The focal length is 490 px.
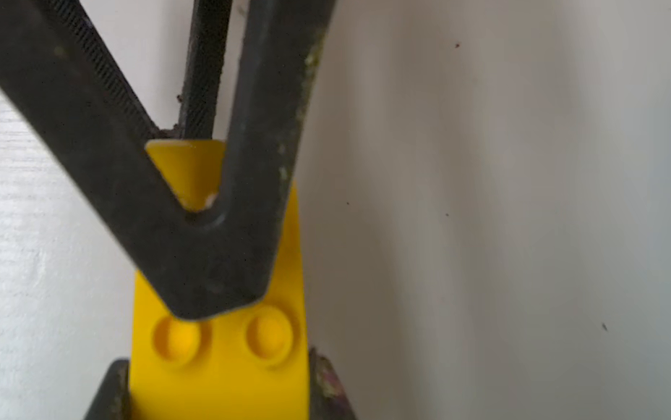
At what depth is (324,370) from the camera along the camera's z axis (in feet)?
0.323

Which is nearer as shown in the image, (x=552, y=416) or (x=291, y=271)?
(x=291, y=271)

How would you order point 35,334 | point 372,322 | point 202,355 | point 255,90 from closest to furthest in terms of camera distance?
point 255,90
point 202,355
point 35,334
point 372,322

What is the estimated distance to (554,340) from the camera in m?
0.216

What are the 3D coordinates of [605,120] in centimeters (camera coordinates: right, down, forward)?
(11.3, -3.9, 24.1)

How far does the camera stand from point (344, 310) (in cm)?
19.5

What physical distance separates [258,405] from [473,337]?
0.132 meters

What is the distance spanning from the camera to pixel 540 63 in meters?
0.239

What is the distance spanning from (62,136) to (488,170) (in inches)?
7.52

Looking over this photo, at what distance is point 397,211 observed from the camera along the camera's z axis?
207 millimetres

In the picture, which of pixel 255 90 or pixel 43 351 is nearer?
pixel 255 90

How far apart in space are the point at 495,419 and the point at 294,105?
0.555 ft

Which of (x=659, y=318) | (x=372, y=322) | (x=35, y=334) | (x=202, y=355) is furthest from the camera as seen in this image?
(x=659, y=318)

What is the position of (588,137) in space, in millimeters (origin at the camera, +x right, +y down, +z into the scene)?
(104, -32, 237)

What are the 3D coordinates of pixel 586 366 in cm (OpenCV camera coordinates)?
(8.7, 5.0, 21.7)

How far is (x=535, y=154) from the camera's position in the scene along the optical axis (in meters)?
0.229

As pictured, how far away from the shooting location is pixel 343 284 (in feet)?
0.645

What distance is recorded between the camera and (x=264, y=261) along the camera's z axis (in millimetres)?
80

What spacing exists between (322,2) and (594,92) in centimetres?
21.8

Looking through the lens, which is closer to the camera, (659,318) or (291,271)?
(291,271)

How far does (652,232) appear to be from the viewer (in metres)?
0.236

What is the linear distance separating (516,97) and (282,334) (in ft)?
0.582

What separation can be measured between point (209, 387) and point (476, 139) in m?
0.166
